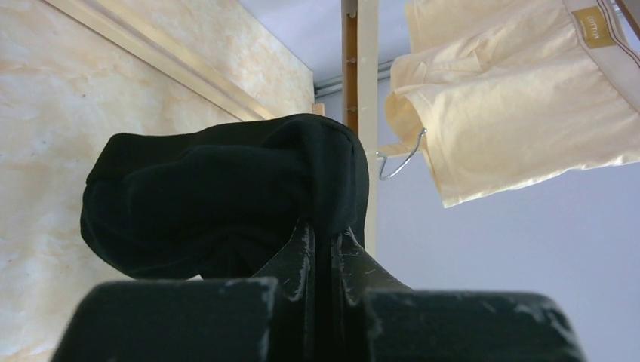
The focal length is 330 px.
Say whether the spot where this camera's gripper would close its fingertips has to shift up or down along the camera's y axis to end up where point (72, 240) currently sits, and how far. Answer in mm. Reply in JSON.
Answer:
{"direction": "down", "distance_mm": 27}

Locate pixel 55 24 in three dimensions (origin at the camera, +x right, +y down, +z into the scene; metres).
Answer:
(-0.222, -0.129, 0.265)

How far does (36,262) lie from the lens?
0.230 meters

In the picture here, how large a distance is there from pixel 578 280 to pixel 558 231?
3.37 inches

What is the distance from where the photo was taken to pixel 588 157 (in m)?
0.286

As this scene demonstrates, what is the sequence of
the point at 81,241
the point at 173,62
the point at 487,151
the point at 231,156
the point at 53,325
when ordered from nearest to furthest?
1. the point at 231,156
2. the point at 53,325
3. the point at 81,241
4. the point at 487,151
5. the point at 173,62

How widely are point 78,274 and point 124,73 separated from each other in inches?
7.43

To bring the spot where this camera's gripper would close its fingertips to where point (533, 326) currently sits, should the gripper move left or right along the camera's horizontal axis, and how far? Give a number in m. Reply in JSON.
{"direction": "right", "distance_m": 0.020}

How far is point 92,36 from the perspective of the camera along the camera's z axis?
0.953 feet

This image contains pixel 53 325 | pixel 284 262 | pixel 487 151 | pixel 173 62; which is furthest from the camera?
pixel 173 62

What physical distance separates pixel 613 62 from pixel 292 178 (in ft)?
1.136

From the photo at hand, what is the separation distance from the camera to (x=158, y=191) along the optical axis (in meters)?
0.134

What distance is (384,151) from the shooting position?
61.0 centimetres

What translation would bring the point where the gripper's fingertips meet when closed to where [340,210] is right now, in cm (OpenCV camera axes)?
(0.6, -0.8, -3.0)

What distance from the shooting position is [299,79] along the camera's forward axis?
67.5 cm

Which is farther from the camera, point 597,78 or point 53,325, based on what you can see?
point 597,78

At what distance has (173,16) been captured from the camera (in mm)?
384

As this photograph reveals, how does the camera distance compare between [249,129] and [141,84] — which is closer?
[249,129]

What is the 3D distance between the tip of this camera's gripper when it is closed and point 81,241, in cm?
22.6

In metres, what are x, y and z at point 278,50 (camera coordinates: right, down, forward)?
(-0.088, -0.246, 0.614)

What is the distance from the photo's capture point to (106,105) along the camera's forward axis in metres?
0.293

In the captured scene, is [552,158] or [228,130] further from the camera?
[552,158]

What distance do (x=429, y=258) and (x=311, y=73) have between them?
471 millimetres

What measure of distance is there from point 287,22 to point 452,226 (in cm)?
49.1

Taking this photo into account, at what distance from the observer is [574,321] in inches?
21.12

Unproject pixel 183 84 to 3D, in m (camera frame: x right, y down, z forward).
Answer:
(-0.165, -0.113, 0.377)

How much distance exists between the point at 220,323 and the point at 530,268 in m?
0.673
